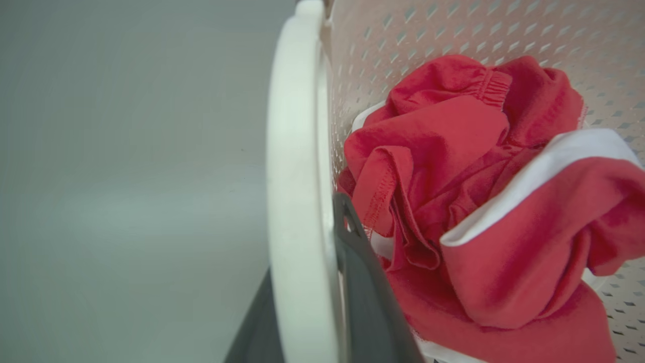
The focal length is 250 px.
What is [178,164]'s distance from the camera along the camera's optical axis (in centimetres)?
34.9

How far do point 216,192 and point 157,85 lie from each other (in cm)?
18.8

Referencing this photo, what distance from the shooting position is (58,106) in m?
0.34

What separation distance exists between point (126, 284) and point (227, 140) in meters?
0.24

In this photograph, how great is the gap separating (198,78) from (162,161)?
137 mm

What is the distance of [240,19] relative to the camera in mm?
376

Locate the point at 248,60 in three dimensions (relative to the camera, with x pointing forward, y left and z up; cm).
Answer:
(37.6, 11.5, 20.6)

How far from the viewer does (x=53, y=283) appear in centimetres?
32.5

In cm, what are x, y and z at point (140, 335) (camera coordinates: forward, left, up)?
(30.5, 23.4, -18.1)

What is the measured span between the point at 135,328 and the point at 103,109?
1.034 ft

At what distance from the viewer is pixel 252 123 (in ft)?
1.21

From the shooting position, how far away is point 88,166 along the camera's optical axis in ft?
1.12

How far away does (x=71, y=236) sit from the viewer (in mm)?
333

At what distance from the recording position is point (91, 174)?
342 mm

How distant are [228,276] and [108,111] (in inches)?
11.85

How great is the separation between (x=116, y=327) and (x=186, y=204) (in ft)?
0.60

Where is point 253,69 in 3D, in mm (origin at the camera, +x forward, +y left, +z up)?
(377, 108, 191)

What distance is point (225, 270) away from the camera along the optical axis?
13.47 inches
